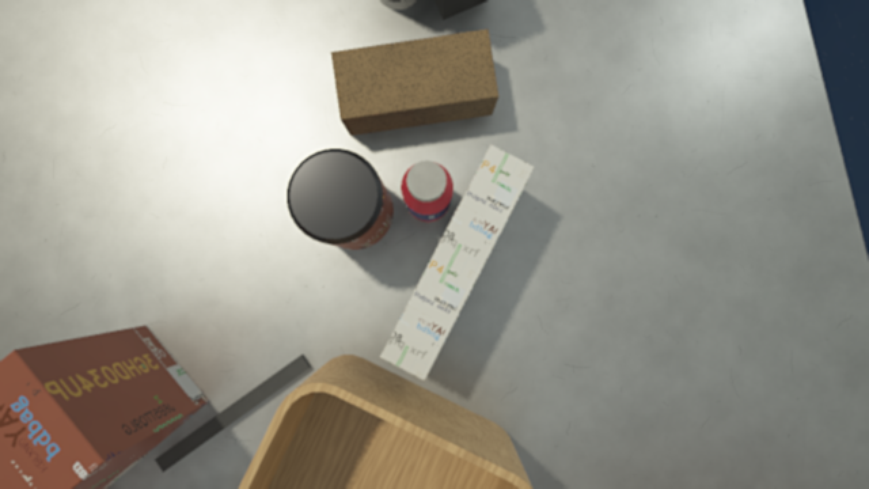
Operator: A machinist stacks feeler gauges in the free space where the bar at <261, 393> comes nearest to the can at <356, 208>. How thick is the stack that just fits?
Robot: 0.107m
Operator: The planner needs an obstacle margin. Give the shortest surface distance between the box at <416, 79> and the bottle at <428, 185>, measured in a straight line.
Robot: 0.050m
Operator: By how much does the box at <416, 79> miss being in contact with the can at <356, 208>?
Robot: 0.037m
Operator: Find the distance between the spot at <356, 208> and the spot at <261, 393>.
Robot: 0.216m
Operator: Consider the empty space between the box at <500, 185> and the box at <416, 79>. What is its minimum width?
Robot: 0.048m
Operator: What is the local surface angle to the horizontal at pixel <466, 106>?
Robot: 89°
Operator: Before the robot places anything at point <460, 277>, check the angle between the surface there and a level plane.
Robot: 0°
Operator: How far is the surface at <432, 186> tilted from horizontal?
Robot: 1°
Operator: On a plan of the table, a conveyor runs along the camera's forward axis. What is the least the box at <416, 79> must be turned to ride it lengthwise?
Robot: 81°
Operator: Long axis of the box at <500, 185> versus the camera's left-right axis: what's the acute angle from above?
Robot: 62°
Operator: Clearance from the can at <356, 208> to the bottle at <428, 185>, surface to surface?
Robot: 0.012m
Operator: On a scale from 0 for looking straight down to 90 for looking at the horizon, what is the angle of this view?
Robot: 3°
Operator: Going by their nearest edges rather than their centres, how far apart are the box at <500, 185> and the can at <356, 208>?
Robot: 0.050m
